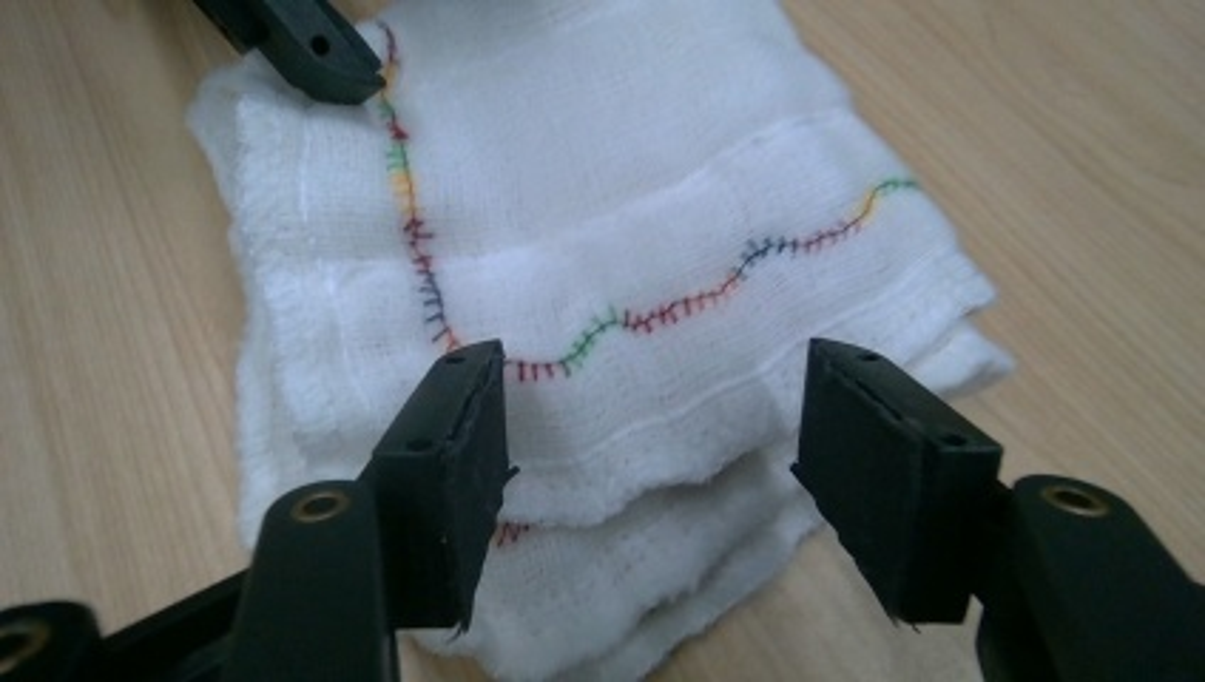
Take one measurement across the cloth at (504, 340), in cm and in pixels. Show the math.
Real size: about 14.5 cm
Edges: (240, 374), (985, 280)
Apparent size = sqrt((985 - 240)^2 + (374 - 280)^2) = 751 px
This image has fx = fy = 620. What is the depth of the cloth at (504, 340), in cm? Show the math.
Distance from the camera = focal length * real size / apparent size = 620 * 14.5 / 751 = 12.0 cm
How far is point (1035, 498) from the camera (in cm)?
6.1
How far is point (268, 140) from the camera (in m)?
0.123
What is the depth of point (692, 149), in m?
0.123
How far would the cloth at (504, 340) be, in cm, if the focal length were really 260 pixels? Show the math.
Distance from the camera = focal length * real size / apparent size = 260 * 14.5 / 751 = 5.0 cm
